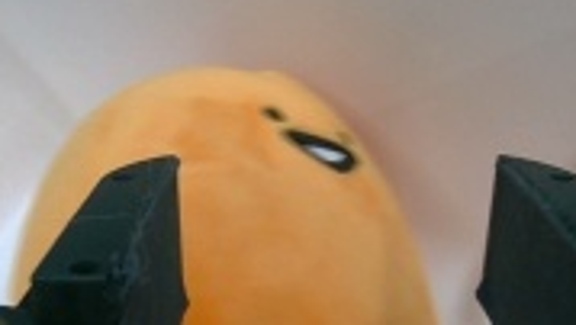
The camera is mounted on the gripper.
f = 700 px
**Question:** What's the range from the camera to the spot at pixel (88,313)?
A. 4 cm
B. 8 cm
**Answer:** B. 8 cm

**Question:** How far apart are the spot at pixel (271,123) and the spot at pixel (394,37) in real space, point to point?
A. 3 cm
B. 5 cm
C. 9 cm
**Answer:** B. 5 cm

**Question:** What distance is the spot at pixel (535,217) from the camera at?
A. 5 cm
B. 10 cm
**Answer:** B. 10 cm

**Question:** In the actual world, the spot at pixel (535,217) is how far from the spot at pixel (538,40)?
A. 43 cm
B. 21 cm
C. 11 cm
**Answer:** C. 11 cm

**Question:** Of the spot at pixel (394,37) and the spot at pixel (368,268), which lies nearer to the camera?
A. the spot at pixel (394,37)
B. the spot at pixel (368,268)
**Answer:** B. the spot at pixel (368,268)

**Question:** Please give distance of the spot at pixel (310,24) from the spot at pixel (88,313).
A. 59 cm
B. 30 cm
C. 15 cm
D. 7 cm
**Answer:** C. 15 cm

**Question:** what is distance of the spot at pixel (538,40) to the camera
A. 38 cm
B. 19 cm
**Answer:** B. 19 cm

